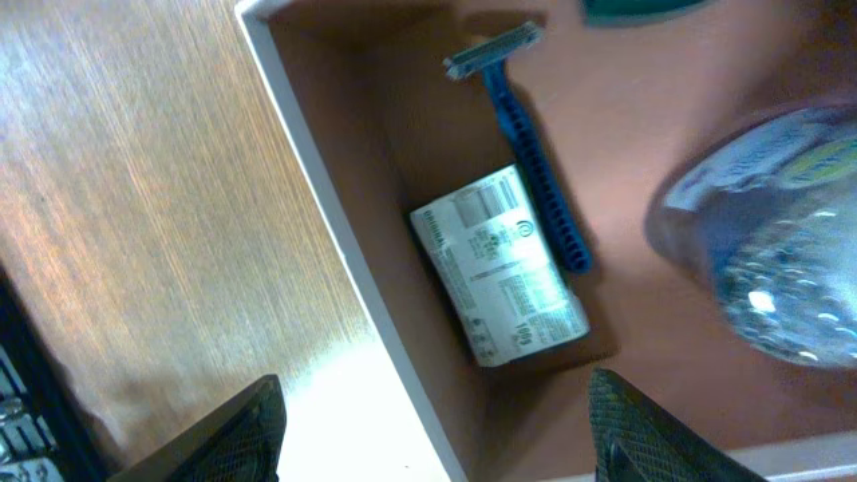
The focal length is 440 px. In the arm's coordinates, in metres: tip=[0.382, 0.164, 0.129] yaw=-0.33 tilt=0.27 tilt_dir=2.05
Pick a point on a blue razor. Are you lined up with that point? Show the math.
Blue razor: pixel (480, 59)
Going straight down, the gripper lands at: (472, 258)
Gap right in the image ≈ 0.000 m
Gap up in the image ≈ 0.088 m
Image right, in the arm's axes = (cos(yaw), sin(yaw)) = (cos(-0.33), sin(-0.33)) = (0.946, -0.324)
Image up, in the arm's axes = (-sin(yaw), cos(yaw)) = (0.324, 0.946)
Move = gap right × image right + gap up × image up = 0.000 × (0.946, -0.324) + 0.088 × (0.324, 0.946) = (0.029, 0.083) m
Target = tip + move = (0.382, 0.164) + (0.029, 0.083) = (0.411, 0.247) m
Distance to move = √(0.029² + 0.083²) = 0.088 m
Lined up (within 0.02 m)? 0.088 ≥ 0.02, so no
